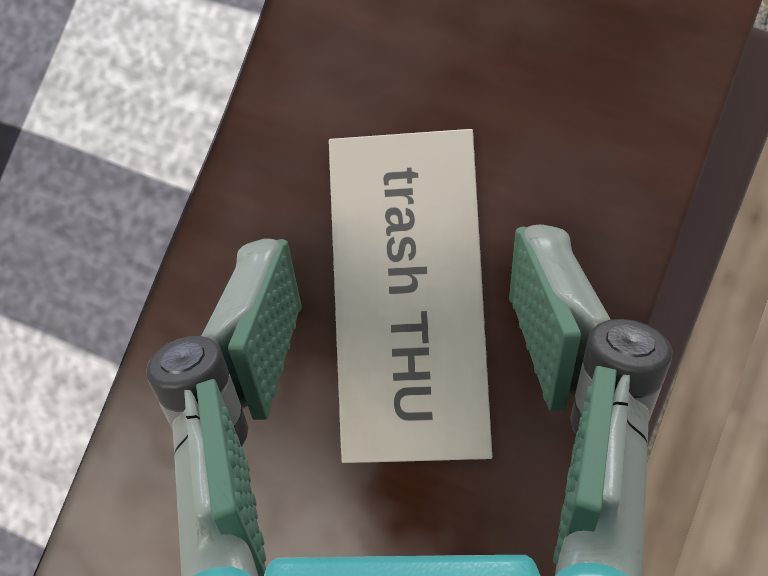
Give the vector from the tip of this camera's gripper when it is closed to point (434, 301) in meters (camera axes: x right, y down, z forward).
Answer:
(0.010, 0.003, 0.016)

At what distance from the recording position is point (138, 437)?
0.16 m

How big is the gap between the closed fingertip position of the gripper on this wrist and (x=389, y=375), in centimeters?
3.0

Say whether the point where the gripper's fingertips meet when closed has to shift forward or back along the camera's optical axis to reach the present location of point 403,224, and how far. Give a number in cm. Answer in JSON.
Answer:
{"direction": "forward", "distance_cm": 1.8}

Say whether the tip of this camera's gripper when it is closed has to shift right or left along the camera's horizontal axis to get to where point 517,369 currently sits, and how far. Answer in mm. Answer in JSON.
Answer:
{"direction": "right", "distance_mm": 35}

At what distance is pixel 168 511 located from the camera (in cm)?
15.6

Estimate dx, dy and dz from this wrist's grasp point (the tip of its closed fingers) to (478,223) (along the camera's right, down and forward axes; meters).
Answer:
(0.024, -0.021, 0.017)

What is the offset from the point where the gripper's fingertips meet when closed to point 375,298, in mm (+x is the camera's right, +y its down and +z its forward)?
(-8, 2, 17)

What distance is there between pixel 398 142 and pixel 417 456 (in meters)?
0.10

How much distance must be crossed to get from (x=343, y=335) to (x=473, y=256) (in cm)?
4.6

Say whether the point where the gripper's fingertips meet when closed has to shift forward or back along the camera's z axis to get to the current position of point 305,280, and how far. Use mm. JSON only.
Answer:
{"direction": "forward", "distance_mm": 21}

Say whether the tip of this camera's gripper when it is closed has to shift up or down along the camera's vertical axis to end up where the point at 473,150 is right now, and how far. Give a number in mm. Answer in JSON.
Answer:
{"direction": "up", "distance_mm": 43}

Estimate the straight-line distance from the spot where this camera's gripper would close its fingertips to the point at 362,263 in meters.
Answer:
0.02

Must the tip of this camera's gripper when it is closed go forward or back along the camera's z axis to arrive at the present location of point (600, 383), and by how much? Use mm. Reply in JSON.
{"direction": "back", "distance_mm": 46}

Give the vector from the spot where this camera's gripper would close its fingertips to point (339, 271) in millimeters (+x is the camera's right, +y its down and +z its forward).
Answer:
(-19, -6, 19)

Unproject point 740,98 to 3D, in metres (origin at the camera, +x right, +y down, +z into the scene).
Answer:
(0.302, -0.161, 0.427)

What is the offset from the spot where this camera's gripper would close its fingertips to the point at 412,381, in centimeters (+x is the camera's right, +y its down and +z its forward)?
(0.4, 2.7, 1.5)

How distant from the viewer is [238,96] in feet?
0.54

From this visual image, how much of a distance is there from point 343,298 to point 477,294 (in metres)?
0.04

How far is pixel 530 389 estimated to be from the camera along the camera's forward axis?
151mm
